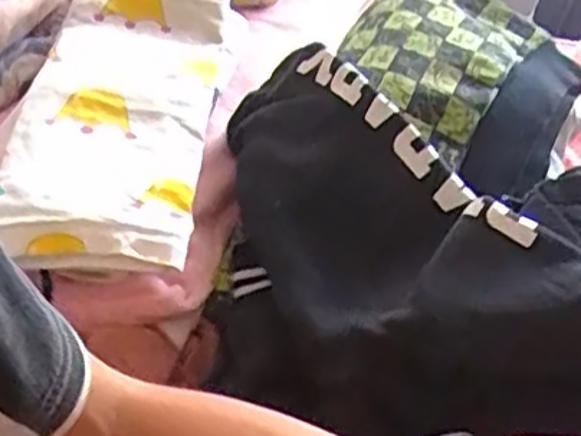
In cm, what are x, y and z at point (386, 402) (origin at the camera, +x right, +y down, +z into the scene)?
(5.6, 10.7, 48.2)

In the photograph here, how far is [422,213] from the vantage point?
0.512 metres

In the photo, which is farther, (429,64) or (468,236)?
(429,64)

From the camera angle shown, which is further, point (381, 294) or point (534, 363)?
point (381, 294)

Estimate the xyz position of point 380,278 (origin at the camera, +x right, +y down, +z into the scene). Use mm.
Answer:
(54, 36, 492)

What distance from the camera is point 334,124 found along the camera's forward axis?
0.554 meters

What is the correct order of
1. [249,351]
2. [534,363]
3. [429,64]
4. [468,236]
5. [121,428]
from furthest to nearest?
[429,64] > [249,351] > [468,236] > [534,363] > [121,428]

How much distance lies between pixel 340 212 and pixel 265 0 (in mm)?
369

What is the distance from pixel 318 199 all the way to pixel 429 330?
126 mm

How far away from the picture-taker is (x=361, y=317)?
47.6 cm

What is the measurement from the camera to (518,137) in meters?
0.603

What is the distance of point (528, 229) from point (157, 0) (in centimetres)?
37.4

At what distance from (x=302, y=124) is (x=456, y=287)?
172 millimetres

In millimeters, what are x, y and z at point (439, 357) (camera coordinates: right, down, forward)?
(81, 76, 452)

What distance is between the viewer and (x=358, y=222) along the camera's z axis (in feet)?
1.716

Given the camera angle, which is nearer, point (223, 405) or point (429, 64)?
point (223, 405)

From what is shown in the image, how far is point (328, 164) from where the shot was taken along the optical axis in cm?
54.7

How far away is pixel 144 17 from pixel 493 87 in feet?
0.938

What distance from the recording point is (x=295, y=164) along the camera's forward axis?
1.828 ft

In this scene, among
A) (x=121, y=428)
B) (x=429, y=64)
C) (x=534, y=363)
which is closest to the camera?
(x=121, y=428)

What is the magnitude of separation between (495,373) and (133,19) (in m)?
0.410

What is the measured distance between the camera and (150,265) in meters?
0.486

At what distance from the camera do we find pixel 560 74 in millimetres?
674
